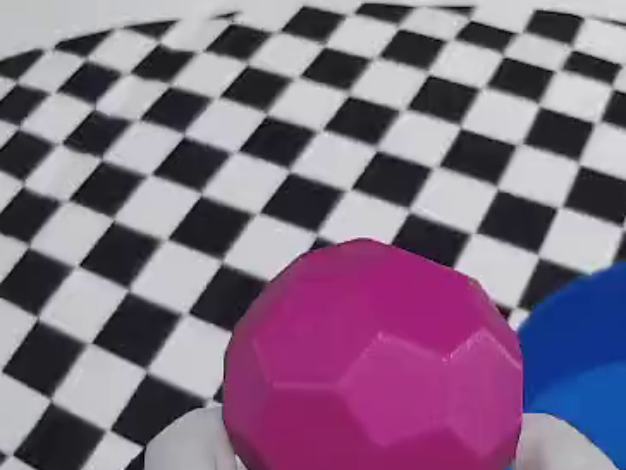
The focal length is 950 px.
Input: Which is the more distant of the pink ball at [374, 389] and the spot at [92, 276]? Answer in JSON.
Output: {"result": "spot at [92, 276]"}
Input: depth of the spot at [119, 427]
I need it in cm. Answer in JSON.
Output: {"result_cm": 23.6}
Input: Would the spot at [248, 138] be more than 14 centimetres from the camera in this shot? Answer in JSON.
Output: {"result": true}
